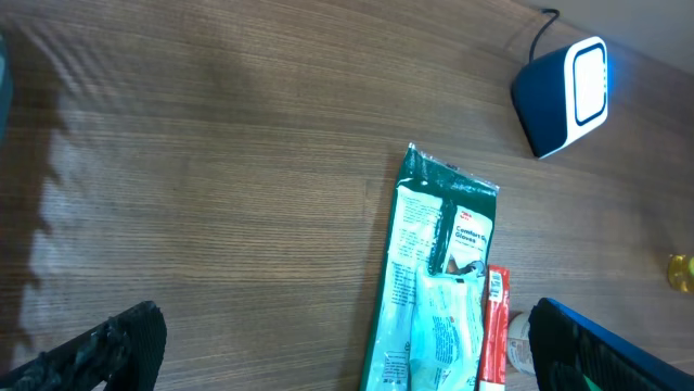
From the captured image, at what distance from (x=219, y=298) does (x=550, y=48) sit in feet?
1.800

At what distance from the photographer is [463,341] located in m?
0.313

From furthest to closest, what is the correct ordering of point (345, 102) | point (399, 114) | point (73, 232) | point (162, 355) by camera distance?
1. point (399, 114)
2. point (345, 102)
3. point (73, 232)
4. point (162, 355)

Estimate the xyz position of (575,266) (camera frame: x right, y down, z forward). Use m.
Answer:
(0.300, 0.093, 0.462)

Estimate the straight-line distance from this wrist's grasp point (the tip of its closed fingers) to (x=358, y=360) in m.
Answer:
0.255

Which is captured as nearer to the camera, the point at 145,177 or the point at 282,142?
the point at 145,177

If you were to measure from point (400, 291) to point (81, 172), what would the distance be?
27.7 centimetres

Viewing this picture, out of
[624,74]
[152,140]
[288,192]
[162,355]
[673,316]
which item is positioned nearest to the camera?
[162,355]

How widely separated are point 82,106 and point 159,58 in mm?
70

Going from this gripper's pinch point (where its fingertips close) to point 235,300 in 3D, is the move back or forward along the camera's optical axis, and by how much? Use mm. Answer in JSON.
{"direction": "forward", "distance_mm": 192}

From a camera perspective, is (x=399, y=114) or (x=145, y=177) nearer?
(x=145, y=177)

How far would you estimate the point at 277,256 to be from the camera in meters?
0.306

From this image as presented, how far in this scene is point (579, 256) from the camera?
46.9 cm

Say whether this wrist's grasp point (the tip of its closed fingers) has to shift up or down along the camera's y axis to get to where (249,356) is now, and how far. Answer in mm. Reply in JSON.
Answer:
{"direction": "down", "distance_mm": 97}

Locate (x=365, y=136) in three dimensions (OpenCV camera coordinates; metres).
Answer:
(0.017, -0.061, 0.360)

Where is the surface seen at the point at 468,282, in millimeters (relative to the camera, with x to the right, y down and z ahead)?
(115, 82, 336)

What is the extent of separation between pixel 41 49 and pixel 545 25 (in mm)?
594

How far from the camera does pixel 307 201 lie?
0.325m

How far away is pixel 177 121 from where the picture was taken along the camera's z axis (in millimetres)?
289

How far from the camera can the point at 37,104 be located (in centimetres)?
25.2

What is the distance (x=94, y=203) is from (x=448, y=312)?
0.980 feet

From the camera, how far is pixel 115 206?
0.263 m

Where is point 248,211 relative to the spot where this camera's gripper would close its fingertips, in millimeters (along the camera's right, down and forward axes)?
(-85, -21, 207)

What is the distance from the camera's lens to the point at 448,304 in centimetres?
31.6

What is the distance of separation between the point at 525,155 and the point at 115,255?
457 mm

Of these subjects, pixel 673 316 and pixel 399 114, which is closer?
pixel 399 114

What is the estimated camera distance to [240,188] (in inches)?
11.89
